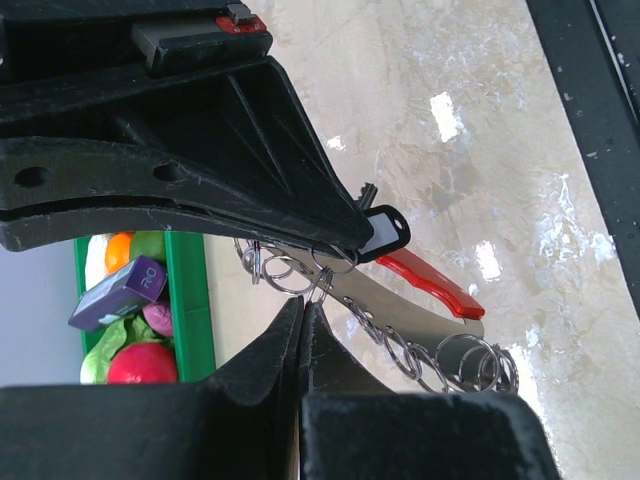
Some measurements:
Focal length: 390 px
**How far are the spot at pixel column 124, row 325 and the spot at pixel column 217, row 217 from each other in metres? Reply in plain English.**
I'd say 0.431 meters.

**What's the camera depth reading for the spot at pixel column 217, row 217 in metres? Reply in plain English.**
Roughly 0.138 meters.

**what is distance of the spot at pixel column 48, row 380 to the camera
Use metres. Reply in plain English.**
About 0.568 meters from the camera.

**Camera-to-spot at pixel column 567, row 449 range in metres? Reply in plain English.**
Its depth is about 0.307 meters.

